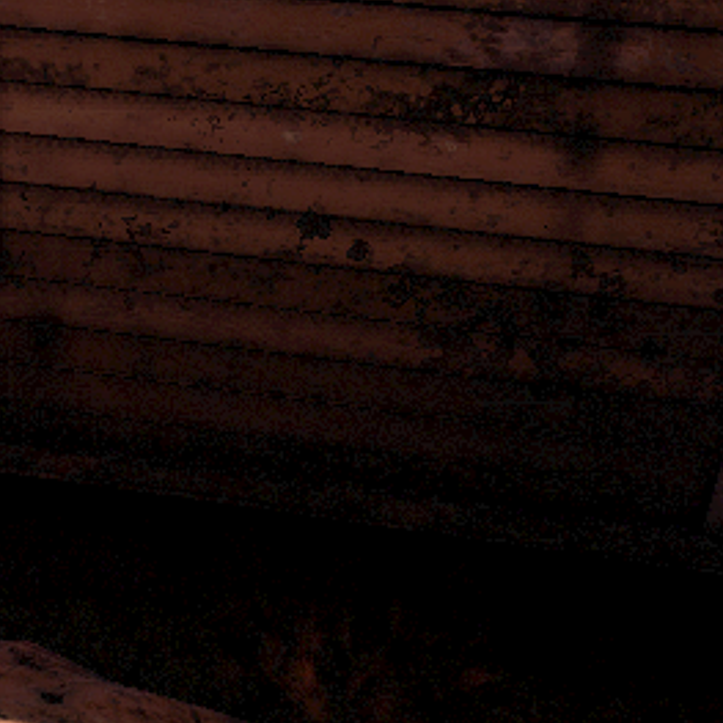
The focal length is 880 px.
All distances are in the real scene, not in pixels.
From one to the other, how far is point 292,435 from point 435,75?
1.70 meters

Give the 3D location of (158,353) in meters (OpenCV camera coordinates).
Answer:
(-0.91, -0.06, 3.87)

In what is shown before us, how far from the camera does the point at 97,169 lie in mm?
3488

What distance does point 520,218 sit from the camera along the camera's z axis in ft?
11.5

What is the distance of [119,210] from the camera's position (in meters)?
3.57

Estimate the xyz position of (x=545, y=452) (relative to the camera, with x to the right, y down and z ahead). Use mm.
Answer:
(780, 354, 3977)

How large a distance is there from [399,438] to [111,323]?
4.49ft

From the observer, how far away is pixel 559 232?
138 inches

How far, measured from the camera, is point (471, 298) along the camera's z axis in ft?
12.0

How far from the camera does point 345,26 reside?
3.18 m

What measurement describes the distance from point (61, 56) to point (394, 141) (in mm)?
1366

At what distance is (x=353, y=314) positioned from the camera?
3717mm

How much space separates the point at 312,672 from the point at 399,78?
2.51 meters

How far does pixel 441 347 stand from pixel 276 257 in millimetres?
795

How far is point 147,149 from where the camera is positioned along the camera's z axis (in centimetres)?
345

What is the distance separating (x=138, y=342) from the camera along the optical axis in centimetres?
386

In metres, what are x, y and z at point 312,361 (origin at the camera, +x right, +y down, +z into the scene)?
(-0.23, -0.03, 3.85)

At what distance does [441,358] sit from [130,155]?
1.55 metres
